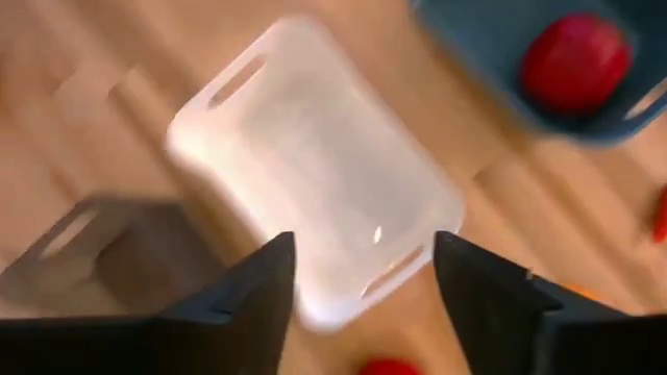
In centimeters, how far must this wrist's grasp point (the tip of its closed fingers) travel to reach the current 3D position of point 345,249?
20.4

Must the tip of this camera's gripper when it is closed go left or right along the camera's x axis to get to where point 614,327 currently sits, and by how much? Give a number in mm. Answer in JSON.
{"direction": "right", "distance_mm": 28}

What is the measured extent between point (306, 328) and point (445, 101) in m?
0.250

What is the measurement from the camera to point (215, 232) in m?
0.332

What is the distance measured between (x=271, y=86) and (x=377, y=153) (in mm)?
113

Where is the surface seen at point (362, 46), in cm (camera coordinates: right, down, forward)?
(2.1, -13.0, 30.8)

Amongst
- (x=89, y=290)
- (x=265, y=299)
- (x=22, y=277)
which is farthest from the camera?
(x=89, y=290)

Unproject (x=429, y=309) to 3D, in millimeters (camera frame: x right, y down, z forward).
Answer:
(84, 113, 313)

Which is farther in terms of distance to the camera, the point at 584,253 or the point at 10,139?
the point at 10,139

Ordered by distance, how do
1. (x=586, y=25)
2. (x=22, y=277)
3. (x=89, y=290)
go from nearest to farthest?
(x=586, y=25) < (x=22, y=277) < (x=89, y=290)

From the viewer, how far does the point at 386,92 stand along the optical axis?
0.308 meters

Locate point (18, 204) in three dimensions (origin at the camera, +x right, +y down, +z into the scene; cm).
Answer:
(-33.9, 1.8, 35.3)

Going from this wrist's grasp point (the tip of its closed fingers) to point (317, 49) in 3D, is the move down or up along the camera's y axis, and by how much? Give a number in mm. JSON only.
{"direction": "up", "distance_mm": 122}

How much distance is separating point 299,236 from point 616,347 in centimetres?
28.2

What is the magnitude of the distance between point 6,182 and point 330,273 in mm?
357

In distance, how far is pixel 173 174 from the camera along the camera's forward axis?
1.094 feet

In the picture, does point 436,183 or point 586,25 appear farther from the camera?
point 436,183

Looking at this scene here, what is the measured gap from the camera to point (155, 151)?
334mm

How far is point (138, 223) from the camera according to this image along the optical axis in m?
0.339

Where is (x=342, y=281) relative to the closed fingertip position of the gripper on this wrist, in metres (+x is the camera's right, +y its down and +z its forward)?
(-0.008, 0.060, 0.173)

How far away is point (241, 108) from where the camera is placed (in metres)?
0.304

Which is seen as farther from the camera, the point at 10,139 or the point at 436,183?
the point at 10,139

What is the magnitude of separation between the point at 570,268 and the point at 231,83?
0.331 meters

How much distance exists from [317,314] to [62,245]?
0.231 meters

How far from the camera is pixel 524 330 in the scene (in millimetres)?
64

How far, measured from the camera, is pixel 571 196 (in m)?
0.296

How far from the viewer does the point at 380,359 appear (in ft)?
1.049
